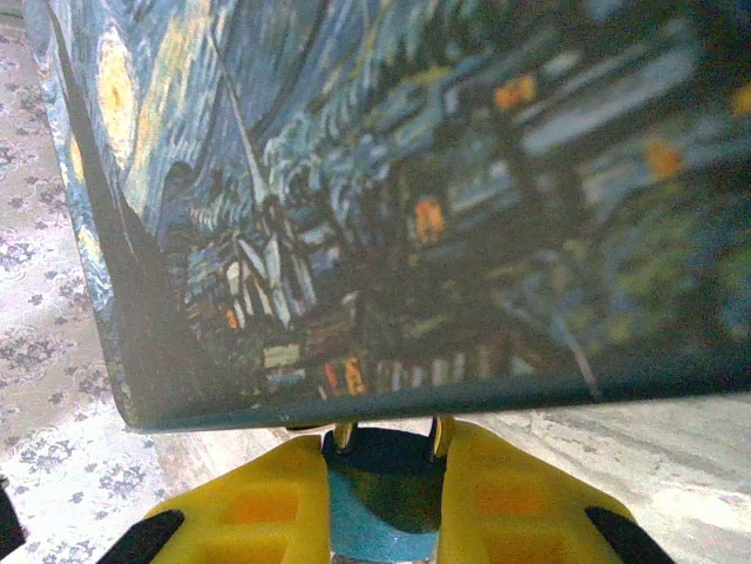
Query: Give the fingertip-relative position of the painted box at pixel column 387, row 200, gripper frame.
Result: Right: 0.0 in, up: 2.3 in, back: 0.6 in.
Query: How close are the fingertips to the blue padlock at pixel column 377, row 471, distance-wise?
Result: Around 0.5 in.
